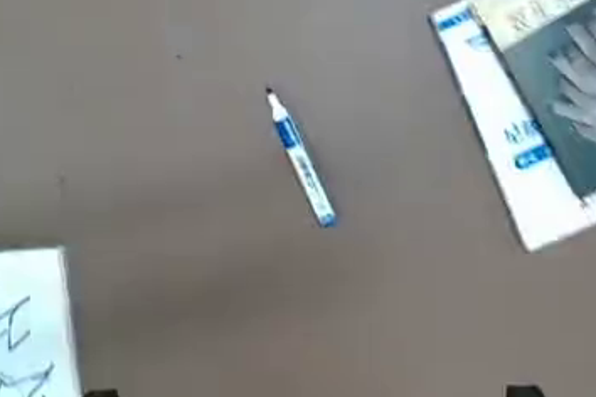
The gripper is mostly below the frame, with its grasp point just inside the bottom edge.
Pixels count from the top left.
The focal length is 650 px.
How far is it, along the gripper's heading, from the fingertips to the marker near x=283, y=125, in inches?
About 17.3 in.

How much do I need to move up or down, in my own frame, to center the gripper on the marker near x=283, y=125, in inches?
Moving 1.5 in up aligns it.

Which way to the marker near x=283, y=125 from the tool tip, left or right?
Left, as far as I can tell.

